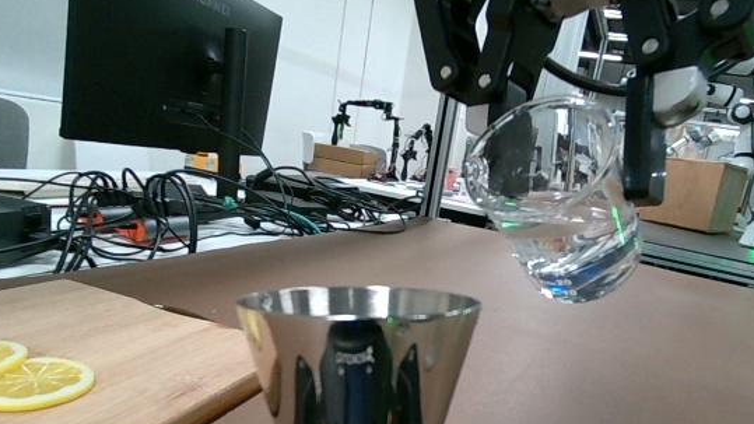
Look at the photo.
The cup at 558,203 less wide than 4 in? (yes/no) Yes
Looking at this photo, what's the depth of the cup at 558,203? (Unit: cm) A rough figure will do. 24 cm
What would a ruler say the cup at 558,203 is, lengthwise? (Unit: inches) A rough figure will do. 4 in
